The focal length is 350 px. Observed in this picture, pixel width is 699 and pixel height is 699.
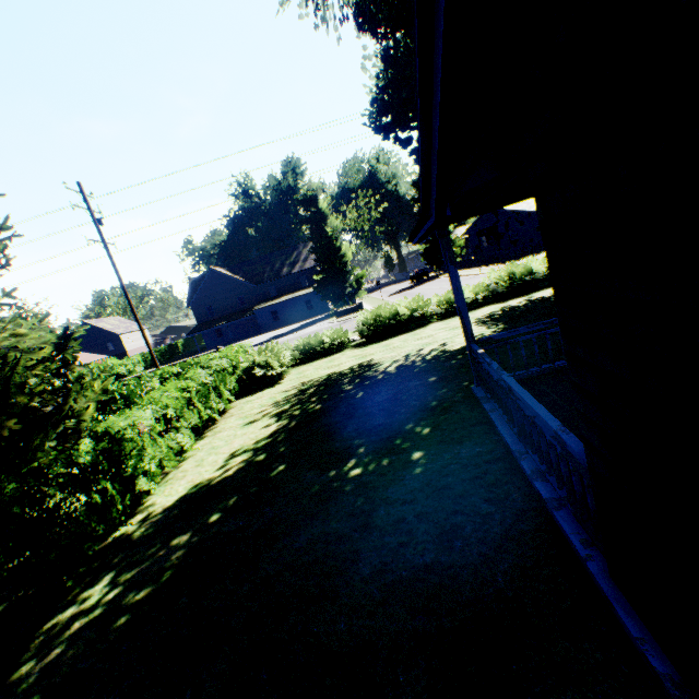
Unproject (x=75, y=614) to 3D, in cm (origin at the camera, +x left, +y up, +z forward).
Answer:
(376, -364, 480)

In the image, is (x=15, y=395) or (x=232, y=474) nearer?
(x=15, y=395)

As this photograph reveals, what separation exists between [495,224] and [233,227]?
4519cm

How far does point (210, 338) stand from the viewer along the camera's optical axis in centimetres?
5406

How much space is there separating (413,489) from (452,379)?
14.5ft

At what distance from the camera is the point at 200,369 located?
42.0ft

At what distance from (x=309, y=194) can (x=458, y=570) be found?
42.9 meters

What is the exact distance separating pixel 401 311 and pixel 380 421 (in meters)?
10.7

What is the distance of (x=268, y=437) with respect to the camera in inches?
357

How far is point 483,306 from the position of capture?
17453mm

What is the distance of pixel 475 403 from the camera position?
7262mm

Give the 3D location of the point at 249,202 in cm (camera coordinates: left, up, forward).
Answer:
(1998, 2937, 6988)

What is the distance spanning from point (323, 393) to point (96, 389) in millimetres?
5998

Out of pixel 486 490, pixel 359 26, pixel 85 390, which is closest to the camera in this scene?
pixel 486 490

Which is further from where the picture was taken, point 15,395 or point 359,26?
point 359,26

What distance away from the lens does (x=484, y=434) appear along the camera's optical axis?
19.8ft

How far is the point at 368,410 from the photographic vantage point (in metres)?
8.76

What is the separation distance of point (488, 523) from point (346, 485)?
2.40m

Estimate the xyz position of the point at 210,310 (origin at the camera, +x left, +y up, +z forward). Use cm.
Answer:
(2138, 595, 5366)

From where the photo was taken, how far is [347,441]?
738 cm

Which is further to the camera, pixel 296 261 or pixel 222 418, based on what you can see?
pixel 296 261

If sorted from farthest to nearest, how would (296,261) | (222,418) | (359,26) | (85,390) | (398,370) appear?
(296,261) > (359,26) > (222,418) > (398,370) > (85,390)

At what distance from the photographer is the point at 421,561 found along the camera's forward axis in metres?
3.89
